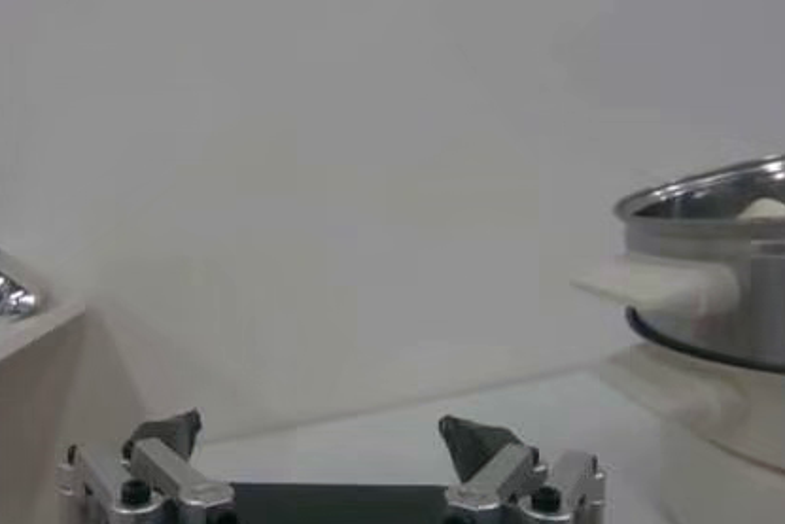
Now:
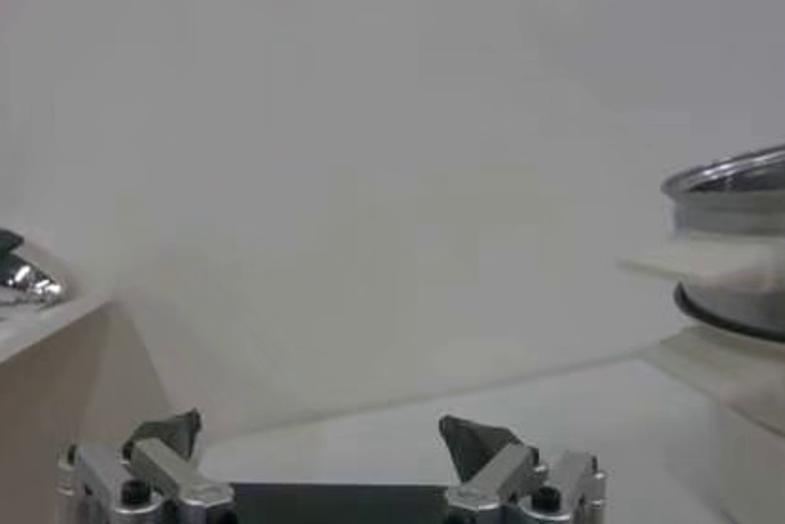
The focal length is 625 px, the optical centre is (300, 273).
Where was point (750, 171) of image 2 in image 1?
[696, 191]
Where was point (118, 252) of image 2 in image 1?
[93, 263]
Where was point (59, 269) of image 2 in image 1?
[33, 280]
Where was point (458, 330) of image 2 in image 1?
[428, 339]
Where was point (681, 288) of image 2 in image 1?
[632, 306]
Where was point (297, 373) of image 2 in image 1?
[271, 382]
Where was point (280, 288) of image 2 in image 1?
[254, 298]
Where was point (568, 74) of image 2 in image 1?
[534, 91]
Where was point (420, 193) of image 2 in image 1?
[391, 206]
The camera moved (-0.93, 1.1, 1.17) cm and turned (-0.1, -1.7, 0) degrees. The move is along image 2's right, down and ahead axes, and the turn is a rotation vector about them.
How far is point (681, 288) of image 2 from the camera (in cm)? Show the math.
Same point in image 1: (632, 306)
Lens distortion: small
Corrected for the turn = (632, 306) rotated by (0.1, 1.7, 0) degrees = (656, 305)
Shift in x = 656 − 681 = -25 px
Pixels from centre = 656 − 300 = 356 px
Depth = (focal length × move right − pixels from centre × move ahead) / shift = (625 × (-0.93) − 356 × 1.17) / (-25) = (-581.25 − 416.52) / (-25) = -997.77 / (-25) = 39.9 cm
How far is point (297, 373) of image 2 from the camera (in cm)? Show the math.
Same point in image 1: (271, 382)
Lens distortion: small
Corrected for the turn = (271, 382) rotated by (0.1, 1.7, 0) degrees = (290, 381)
Shift in y = 381 − 373 = 8 px, too small to triangulate
Depth ≈ 73.2 cm
